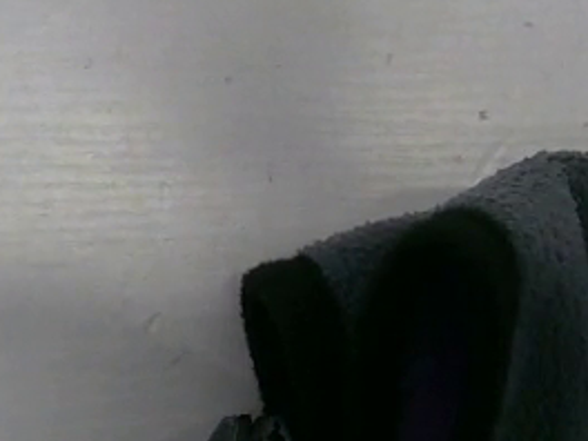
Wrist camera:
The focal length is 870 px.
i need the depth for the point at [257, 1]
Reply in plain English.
The point at [257, 1] sits about 156 mm away.
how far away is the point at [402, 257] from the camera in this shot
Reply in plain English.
Approximately 137 mm.
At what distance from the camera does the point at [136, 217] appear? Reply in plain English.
Somewhere near 147 mm.
